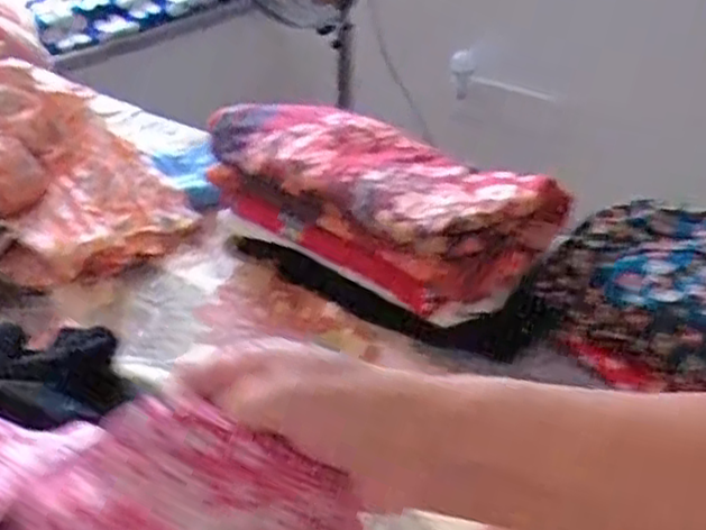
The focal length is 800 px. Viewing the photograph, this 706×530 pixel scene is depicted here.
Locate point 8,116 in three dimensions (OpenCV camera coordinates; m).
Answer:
(-0.350, -0.151, 0.800)

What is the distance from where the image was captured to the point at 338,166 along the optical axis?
2.204ft

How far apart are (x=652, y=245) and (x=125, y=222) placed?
1.563 feet

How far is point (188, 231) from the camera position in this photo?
79.3 centimetres

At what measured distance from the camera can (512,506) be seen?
0.361 m

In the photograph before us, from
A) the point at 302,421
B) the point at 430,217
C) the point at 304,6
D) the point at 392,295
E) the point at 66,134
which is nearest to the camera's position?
the point at 302,421

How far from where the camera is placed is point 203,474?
345 mm

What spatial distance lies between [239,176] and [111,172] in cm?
14.8

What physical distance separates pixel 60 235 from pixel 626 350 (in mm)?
502

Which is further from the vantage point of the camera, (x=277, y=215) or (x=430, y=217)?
(x=277, y=215)

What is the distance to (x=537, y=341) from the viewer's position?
0.636 meters

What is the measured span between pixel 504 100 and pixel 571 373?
107.6 centimetres

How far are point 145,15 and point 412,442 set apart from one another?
144.3 centimetres

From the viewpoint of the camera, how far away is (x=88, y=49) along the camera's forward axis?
5.122ft

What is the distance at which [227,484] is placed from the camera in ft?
1.129

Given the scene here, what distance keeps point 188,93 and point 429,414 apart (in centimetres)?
153.0

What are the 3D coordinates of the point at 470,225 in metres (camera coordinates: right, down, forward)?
(0.088, -0.030, 0.603)

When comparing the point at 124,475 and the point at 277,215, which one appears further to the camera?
the point at 277,215

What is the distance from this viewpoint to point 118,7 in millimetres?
1563

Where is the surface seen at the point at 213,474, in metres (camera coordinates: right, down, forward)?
(-0.060, 0.091, 0.345)

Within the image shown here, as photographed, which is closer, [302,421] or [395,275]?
[302,421]

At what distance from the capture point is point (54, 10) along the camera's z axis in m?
1.496

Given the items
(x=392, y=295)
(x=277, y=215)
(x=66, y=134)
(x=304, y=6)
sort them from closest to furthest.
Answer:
(x=392, y=295) → (x=277, y=215) → (x=66, y=134) → (x=304, y=6)
